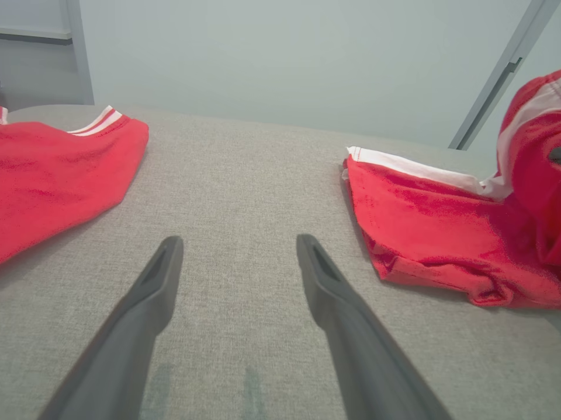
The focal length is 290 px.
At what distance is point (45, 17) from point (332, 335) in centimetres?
304.1

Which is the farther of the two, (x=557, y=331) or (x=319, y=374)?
(x=557, y=331)

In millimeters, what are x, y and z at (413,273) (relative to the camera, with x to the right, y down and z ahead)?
(90, 44, 213)

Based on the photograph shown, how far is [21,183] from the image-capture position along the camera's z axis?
0.547 ft

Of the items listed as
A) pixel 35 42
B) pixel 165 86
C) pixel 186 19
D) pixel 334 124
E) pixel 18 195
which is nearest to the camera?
pixel 18 195

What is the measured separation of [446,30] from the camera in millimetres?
654

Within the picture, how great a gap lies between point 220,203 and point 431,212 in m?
0.188

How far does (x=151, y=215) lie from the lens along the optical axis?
22.0 centimetres

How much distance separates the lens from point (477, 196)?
30.6 cm

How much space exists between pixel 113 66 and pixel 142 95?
8.9cm

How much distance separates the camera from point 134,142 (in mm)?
255

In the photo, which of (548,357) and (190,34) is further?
(190,34)

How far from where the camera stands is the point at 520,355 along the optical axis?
8.01 inches

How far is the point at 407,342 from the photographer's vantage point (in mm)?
191

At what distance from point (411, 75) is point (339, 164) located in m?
0.507

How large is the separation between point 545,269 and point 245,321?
0.237 metres

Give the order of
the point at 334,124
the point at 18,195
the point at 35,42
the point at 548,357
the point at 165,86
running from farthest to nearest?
the point at 35,42 > the point at 334,124 > the point at 165,86 > the point at 548,357 > the point at 18,195

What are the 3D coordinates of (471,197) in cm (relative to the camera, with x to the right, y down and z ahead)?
(18.3, -1.2, 30.1)

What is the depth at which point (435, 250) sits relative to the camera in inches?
9.32

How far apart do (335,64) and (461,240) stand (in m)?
0.554

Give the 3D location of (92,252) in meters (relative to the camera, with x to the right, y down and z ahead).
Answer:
(-0.129, 0.029, 0.184)

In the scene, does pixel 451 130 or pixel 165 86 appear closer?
pixel 165 86

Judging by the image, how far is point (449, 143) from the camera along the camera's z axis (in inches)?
33.30
